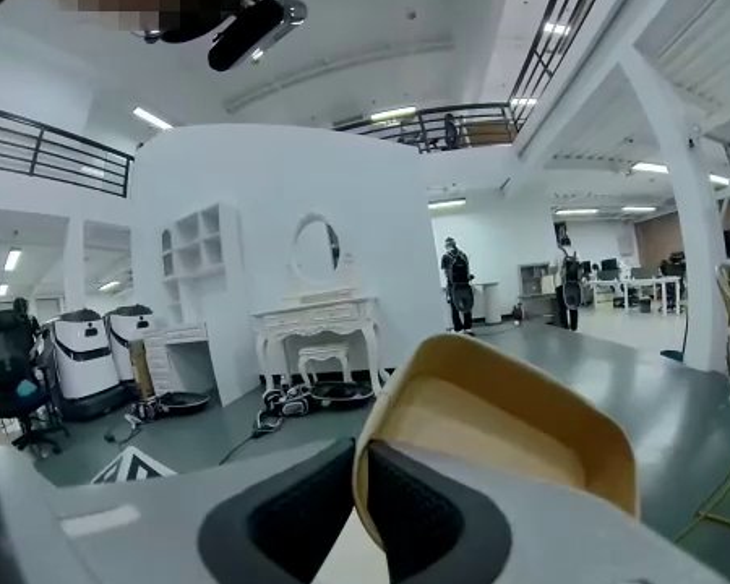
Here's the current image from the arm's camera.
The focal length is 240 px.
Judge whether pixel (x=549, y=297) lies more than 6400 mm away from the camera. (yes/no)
No.

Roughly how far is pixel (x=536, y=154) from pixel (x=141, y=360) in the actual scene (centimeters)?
522 cm.

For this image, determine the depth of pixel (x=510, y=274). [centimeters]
413 cm.

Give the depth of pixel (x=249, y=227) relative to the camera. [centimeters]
229 cm.

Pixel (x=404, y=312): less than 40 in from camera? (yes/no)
No.

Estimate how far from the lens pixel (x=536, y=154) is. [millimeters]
2654 mm.

